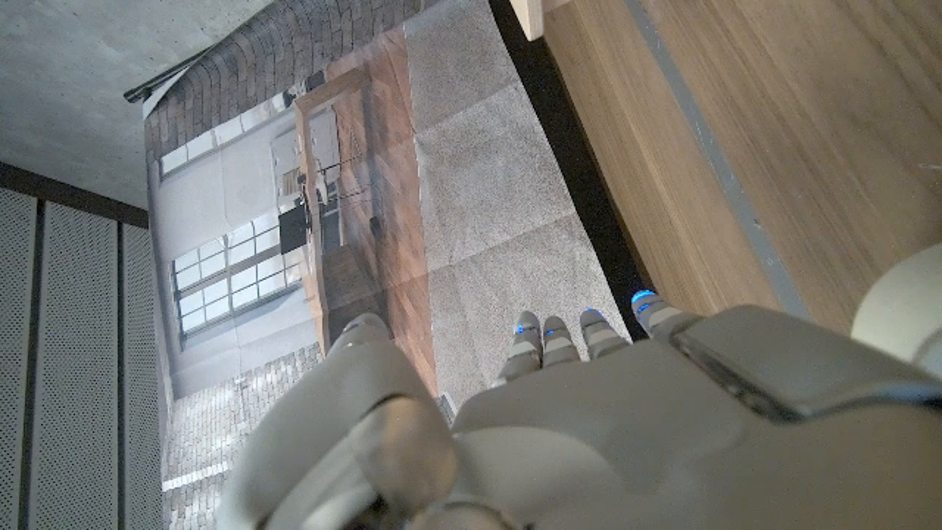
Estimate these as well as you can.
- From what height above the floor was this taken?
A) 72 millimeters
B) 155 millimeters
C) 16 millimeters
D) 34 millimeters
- B
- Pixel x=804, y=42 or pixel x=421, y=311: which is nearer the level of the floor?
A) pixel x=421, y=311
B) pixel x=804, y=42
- B
